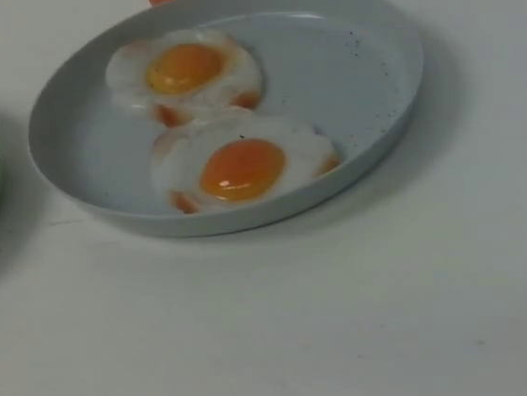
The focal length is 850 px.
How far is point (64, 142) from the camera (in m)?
0.399
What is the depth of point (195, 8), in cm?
46.0
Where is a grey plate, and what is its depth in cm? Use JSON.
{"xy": [327, 35], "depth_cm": 44.1}
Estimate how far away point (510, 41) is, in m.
0.419
